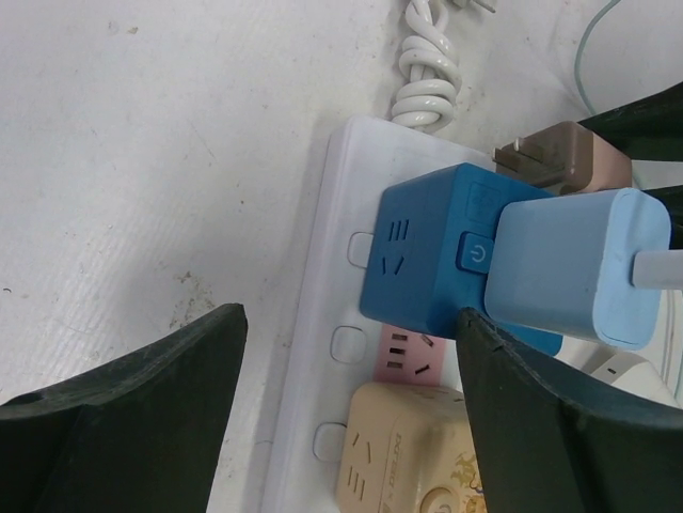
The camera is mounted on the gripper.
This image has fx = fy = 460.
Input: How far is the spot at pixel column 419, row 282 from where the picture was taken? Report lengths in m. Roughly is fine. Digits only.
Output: 0.16
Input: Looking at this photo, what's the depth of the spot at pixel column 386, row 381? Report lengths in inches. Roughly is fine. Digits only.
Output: 8
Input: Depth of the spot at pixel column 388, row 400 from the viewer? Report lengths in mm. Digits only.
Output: 173
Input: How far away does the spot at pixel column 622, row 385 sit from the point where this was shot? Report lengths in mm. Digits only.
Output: 254
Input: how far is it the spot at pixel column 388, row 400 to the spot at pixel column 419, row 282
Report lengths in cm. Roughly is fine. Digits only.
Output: 5
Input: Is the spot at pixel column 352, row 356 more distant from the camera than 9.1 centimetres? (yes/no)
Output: yes
